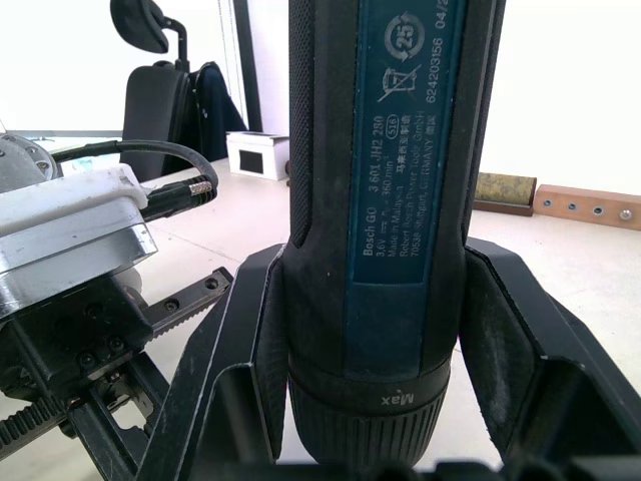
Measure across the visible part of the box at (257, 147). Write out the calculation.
True size ≈ 8.1 cm
Edges: (254, 175), (260, 132)
Size in pixels = √((260 - 254)² + (175 - 132)²) = 43 px
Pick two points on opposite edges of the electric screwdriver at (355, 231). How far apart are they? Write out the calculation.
True size ≈ 3.2 cm
Edges: (291, 230), (465, 234)
Size in pixels = √((465 - 291)² + (234 - 230)²) = 174 px
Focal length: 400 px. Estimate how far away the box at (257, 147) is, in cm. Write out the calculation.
Depth = focal length · true size / size in pixels = 400 · 8.1 / 43 = 75.3 cm
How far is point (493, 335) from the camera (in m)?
0.068
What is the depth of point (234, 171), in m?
0.792
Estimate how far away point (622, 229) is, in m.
0.471
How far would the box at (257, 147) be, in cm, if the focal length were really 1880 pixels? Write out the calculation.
Depth = focal length · true size / size in pixels = 1880 · 8.1 / 43 = 354.1 cm
